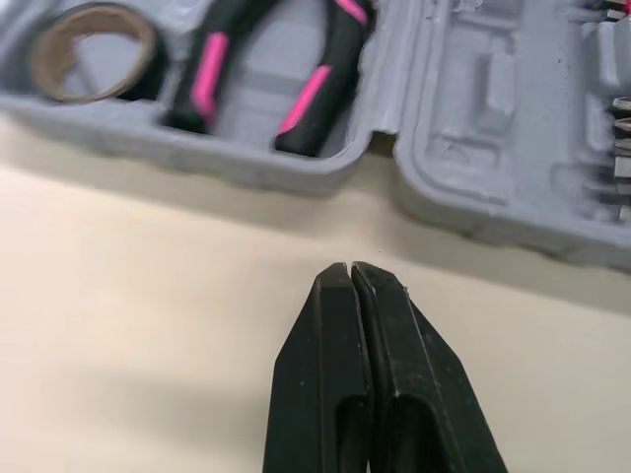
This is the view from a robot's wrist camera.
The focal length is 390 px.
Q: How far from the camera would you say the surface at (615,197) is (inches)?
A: 4.4 in or so.
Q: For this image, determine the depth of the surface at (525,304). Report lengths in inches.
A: 4.3 in, roughly.
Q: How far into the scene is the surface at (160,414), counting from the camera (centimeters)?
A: 10.0 cm.
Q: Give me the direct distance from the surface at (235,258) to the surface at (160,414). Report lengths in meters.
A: Around 0.046 m, point to point.
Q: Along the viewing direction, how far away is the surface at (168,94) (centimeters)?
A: The surface at (168,94) sits about 12.5 cm away.
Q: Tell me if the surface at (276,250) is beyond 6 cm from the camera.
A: Yes.
